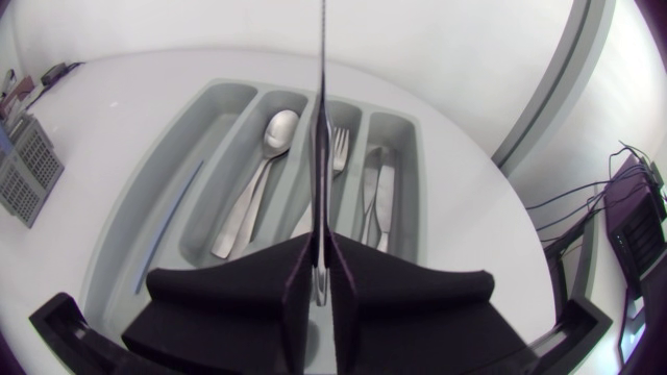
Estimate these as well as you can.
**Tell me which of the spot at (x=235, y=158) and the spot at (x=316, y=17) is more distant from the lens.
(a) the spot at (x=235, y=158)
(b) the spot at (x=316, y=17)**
(b)

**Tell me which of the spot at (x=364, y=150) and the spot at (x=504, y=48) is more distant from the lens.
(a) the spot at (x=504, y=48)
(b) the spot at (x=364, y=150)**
(a)

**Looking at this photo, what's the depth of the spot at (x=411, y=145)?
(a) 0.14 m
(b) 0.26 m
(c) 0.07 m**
(b)

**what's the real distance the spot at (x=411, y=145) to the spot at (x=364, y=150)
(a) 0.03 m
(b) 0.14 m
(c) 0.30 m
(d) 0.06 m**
(d)

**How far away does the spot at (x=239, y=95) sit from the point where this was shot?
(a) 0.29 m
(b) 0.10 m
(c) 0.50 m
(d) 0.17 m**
(a)

